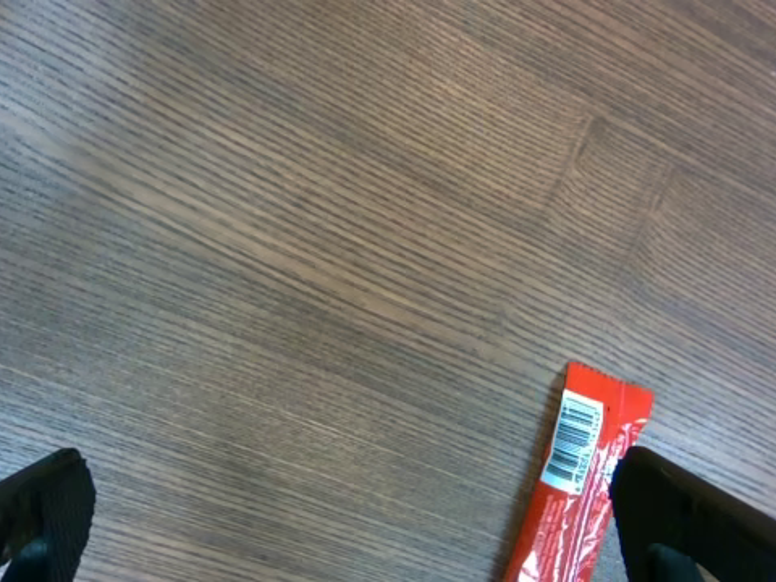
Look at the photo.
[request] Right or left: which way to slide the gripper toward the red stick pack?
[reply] right
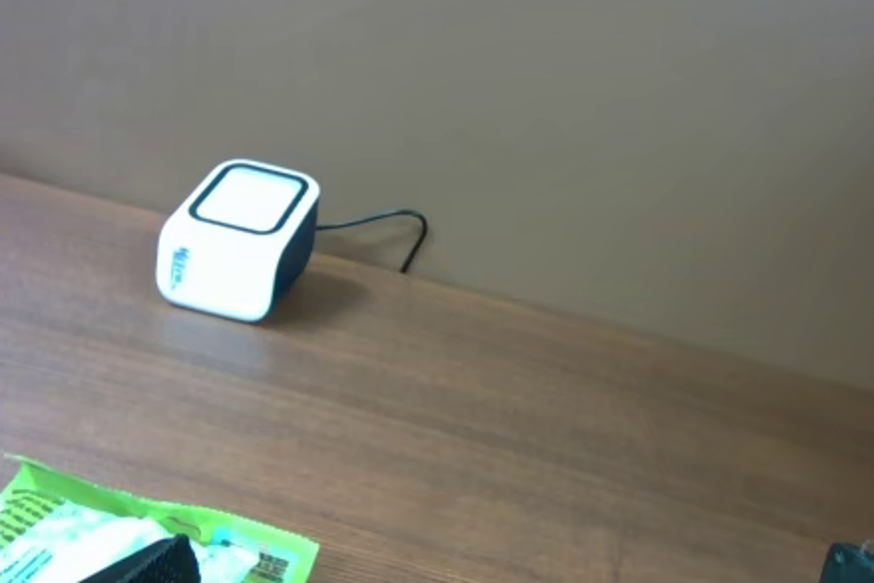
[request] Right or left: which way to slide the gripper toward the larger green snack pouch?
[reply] left
